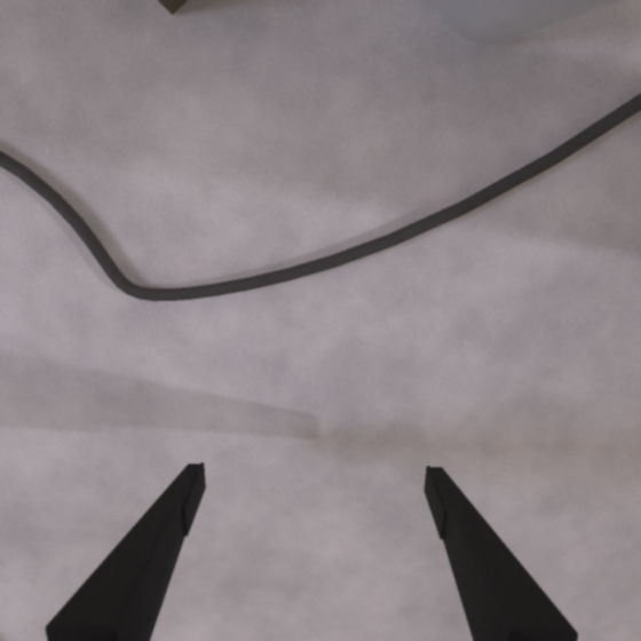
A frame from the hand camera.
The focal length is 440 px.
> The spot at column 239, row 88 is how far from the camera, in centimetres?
16.3 centimetres
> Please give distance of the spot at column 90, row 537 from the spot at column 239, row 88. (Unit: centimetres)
22.8 centimetres
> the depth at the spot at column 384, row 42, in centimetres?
15.7 centimetres
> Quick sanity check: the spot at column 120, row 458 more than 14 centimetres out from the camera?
Yes
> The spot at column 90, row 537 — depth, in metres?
0.231 metres
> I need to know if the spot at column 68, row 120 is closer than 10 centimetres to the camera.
No
